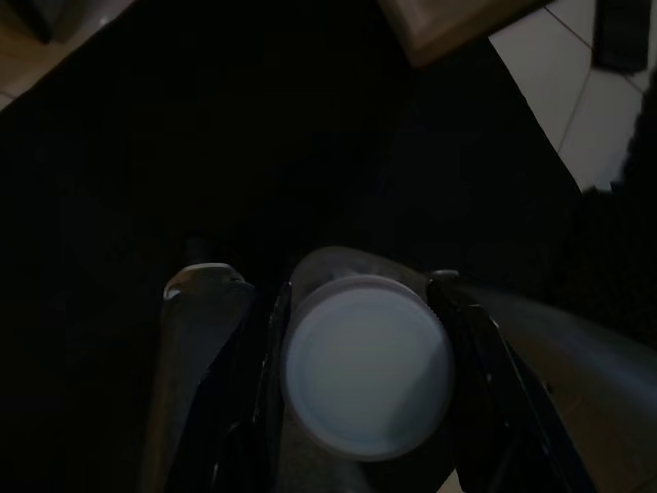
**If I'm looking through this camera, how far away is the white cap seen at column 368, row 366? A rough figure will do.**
8 cm.

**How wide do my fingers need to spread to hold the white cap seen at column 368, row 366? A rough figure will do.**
3 cm.

